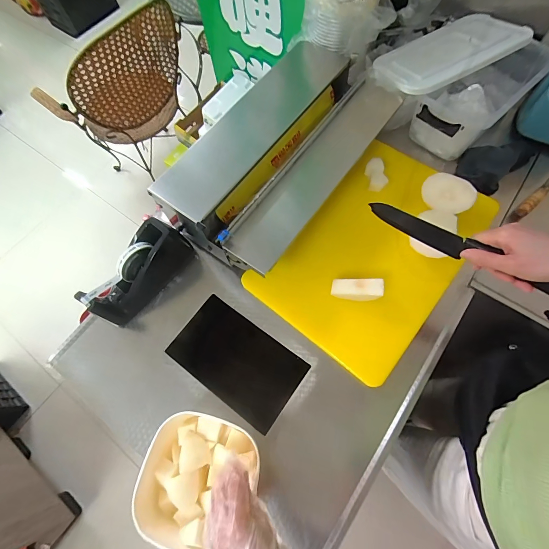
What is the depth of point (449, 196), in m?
0.581
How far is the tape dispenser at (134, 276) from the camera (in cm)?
54.5
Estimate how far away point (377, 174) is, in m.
0.623
